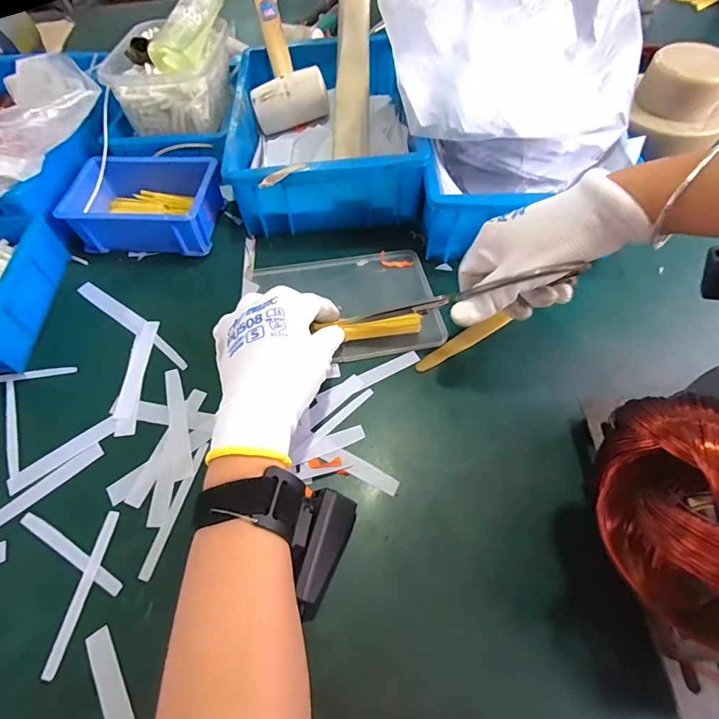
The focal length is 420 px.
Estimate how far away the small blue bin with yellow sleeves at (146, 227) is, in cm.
45.1
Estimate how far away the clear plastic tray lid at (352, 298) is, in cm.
40.8
